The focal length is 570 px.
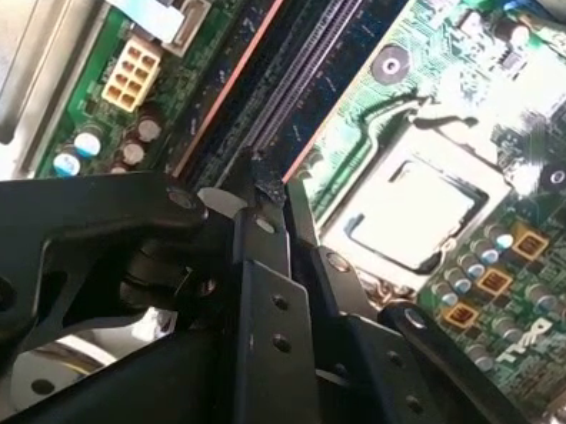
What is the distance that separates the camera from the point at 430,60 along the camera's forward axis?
17.8 cm

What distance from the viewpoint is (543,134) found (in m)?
0.195

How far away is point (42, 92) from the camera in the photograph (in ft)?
0.589

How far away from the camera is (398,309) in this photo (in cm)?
11.9

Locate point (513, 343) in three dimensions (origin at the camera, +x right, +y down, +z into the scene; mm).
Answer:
(96, 55, 240)

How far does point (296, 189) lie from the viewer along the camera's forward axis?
0.158 metres

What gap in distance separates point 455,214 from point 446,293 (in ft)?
0.112

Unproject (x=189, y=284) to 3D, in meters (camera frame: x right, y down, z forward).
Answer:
(-0.019, 0.014, 0.111)

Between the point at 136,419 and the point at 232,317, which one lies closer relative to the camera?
the point at 136,419

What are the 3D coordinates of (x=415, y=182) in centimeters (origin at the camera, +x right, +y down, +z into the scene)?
(4.4, -1.0, 19.3)

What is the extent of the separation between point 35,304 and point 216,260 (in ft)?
0.153

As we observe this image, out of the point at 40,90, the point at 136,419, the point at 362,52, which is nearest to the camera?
the point at 136,419

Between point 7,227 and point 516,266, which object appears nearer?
point 7,227

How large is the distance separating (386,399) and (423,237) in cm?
12.7

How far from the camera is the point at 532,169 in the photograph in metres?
0.201

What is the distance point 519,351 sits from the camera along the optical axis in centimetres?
24.3

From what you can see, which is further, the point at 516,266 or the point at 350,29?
the point at 516,266

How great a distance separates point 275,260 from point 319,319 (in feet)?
0.047

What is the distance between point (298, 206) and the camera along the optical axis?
0.149 meters

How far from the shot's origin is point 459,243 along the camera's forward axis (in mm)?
207

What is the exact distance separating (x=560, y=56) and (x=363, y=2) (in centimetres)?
7.0

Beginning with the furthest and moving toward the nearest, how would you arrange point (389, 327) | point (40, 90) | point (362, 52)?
1. point (40, 90)
2. point (362, 52)
3. point (389, 327)

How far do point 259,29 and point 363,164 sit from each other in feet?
0.210
